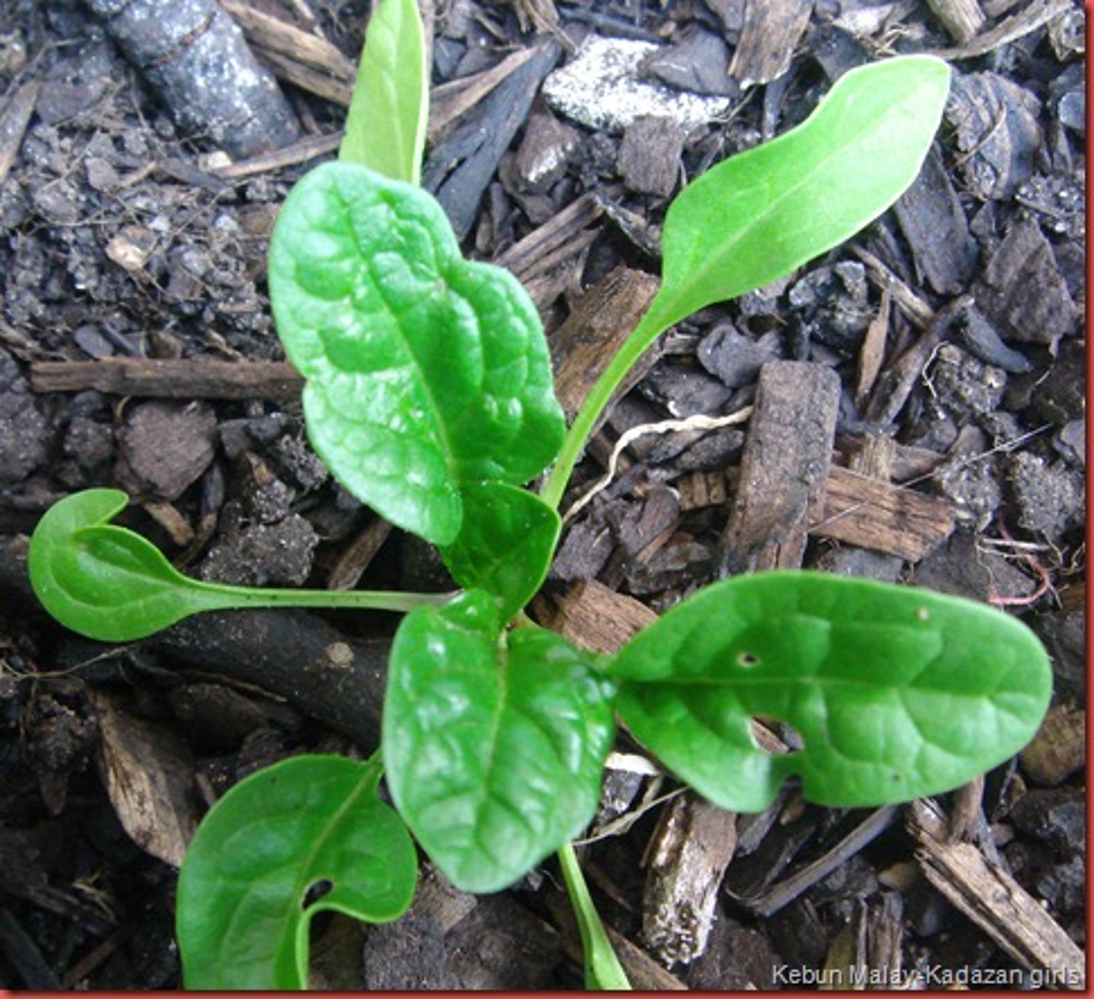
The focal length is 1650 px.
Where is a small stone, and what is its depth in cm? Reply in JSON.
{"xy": [621, 89], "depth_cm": 25.7}
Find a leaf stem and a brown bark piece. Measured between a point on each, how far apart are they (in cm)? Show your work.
Leaf stem: at (330, 598), depth ≈ 22.1 cm
Brown bark piece: at (781, 467), depth ≈ 23.6 cm
Offset across the image ≈ 6.5 cm
Depth offset = 23.6 − 22.1 = 1.5 cm
Total distance = √(offset across the image² + depth offset²) = √(6.5² + 1.5²) = 6.7 cm
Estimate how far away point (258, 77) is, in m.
0.256
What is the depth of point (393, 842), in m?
0.204
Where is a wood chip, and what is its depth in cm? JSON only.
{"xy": [170, 377], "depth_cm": 23.8}
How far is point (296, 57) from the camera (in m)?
0.260
